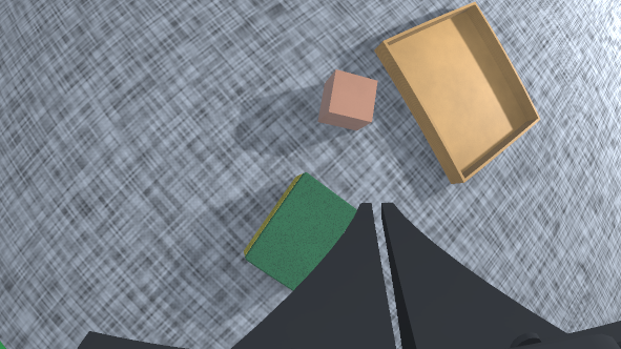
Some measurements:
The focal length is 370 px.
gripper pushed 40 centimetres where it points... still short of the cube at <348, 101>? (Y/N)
N
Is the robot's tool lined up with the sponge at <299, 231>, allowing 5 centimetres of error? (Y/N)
N
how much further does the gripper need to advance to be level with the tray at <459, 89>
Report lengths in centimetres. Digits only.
30
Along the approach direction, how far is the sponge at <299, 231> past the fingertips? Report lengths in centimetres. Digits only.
15
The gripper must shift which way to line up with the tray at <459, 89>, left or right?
right
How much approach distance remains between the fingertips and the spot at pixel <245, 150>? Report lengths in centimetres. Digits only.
20
